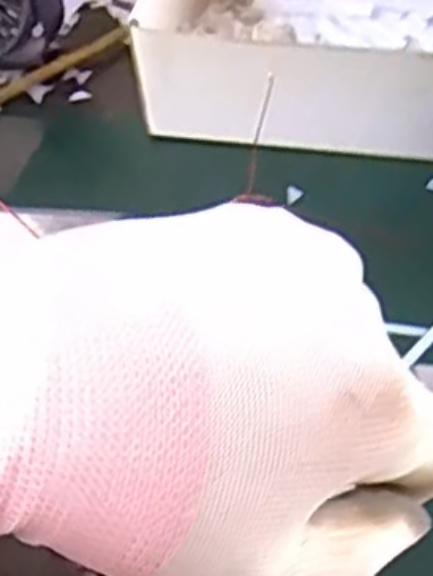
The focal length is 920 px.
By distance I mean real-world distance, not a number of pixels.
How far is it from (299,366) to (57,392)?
0.164 feet

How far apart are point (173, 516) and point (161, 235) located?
0.241 ft

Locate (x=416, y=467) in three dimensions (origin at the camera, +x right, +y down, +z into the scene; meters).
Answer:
(0.047, 0.043, 0.212)

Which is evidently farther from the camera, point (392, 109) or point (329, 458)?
point (392, 109)

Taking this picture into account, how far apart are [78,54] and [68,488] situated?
533mm

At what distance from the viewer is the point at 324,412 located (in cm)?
19.2

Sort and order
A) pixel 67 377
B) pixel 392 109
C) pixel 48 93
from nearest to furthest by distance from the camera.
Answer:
pixel 67 377
pixel 392 109
pixel 48 93

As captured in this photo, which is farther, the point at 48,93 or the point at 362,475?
the point at 48,93

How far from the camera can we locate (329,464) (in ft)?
0.638

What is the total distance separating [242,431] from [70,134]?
0.485 metres

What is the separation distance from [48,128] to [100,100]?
0.043 m

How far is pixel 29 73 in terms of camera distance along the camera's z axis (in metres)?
0.663

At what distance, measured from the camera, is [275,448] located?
19.2cm

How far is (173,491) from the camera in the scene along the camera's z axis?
0.192m

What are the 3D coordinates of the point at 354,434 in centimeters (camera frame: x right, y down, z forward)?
(3.0, 3.2, 19.4)

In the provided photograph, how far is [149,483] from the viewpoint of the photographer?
0.629ft

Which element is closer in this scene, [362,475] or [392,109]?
[362,475]

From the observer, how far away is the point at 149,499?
192 mm

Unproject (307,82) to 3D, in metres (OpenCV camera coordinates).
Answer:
(0.055, -0.123, 0.558)

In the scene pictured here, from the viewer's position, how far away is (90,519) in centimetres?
19.3

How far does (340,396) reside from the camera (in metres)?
0.192

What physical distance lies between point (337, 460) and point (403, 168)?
1.300ft

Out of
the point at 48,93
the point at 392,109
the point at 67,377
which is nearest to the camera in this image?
the point at 67,377
